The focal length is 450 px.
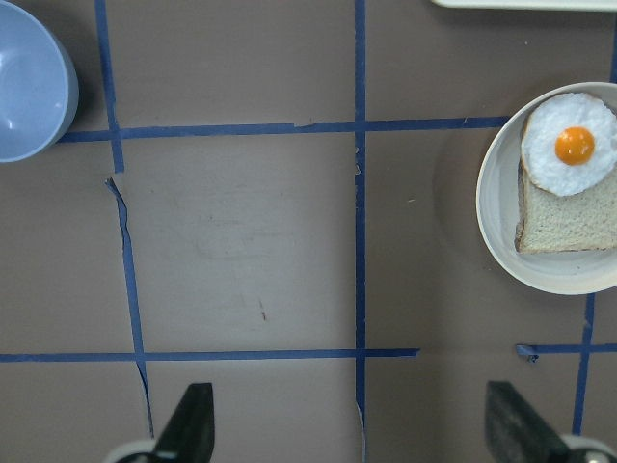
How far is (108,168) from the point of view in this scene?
0.453m

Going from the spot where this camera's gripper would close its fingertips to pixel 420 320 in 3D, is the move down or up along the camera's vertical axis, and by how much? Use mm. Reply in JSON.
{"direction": "down", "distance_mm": 38}

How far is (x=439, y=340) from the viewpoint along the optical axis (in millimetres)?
483

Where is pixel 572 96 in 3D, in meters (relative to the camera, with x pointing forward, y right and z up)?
(0.404, 0.235, 0.122)

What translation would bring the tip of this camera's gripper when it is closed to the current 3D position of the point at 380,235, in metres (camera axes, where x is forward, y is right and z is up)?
(0.300, 0.058, 0.053)

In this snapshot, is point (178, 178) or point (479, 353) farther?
point (479, 353)

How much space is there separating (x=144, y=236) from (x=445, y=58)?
350 millimetres

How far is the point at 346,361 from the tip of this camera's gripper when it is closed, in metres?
0.342

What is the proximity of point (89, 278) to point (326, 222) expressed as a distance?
26.1cm

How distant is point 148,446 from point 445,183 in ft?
1.451

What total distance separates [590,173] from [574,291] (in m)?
0.120

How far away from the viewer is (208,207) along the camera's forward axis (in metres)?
0.459

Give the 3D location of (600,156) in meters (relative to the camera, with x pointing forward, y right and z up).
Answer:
(0.412, 0.266, 0.069)

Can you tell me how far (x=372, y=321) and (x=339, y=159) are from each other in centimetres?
17.6

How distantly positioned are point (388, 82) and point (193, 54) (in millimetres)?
190

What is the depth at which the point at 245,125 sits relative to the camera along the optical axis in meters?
0.441

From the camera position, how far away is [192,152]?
1.470ft

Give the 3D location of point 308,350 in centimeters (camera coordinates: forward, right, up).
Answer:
(48.9, -0.4, -13.1)

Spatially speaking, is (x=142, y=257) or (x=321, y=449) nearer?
(x=142, y=257)

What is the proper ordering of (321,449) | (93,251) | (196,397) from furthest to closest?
(321,449)
(93,251)
(196,397)

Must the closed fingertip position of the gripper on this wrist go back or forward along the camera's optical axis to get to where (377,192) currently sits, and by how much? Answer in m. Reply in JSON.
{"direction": "forward", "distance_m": 0.291}

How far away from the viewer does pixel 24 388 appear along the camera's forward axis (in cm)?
50.8

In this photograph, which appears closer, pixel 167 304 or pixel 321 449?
pixel 167 304

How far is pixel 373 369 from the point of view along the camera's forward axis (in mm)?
492

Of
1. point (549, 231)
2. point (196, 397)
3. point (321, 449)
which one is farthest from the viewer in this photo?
point (321, 449)

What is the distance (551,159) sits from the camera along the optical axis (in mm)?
412

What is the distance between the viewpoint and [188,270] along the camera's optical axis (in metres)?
0.474
